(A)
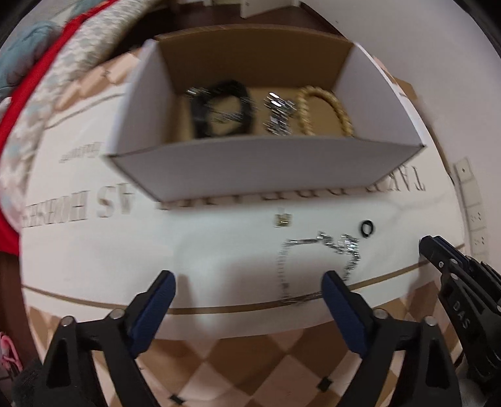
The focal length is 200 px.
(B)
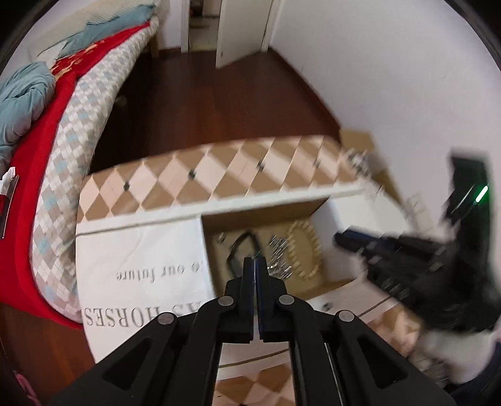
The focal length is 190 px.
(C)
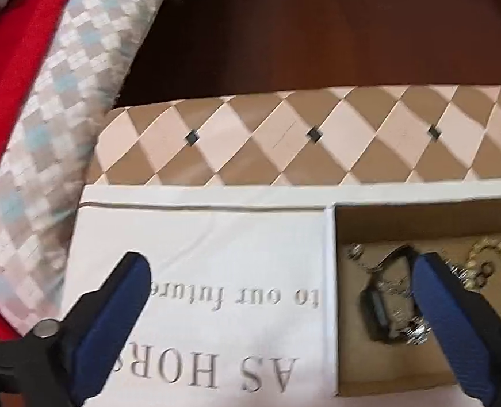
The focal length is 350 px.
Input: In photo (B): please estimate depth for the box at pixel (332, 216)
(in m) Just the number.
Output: 0.252
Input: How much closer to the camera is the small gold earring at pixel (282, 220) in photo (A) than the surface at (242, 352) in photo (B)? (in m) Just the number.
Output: 0.073
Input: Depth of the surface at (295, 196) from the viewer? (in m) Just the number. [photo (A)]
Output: 0.148
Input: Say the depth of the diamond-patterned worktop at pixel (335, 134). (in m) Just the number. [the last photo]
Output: 0.328
